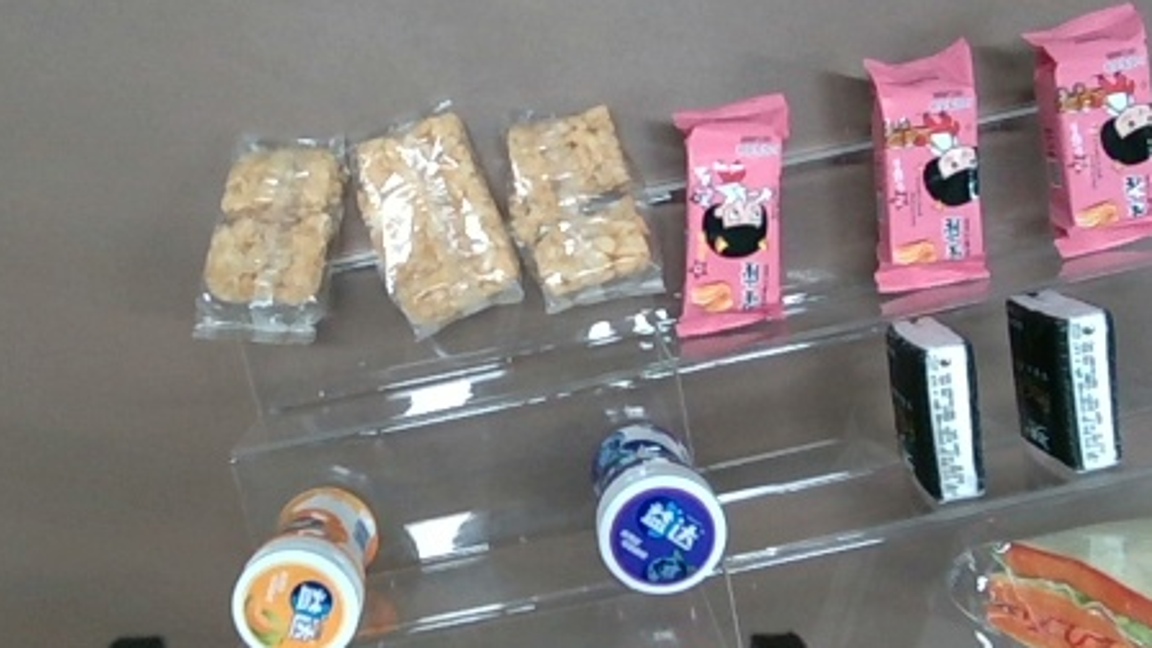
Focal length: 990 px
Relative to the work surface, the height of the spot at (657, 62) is 0.0 cm.
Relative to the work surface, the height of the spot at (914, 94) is 6.6 cm.
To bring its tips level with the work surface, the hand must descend 42.8 cm.
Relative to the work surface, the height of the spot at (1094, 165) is 6.7 cm.
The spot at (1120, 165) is 6.7 cm above the work surface.
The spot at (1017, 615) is 16.6 cm above the work surface.
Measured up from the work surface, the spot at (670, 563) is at 17.1 cm.
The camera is 57.4 cm above the work surface.
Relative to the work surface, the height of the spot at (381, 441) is 0.0 cm.
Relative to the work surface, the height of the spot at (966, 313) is 5.0 cm.
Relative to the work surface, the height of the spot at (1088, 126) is 6.6 cm.
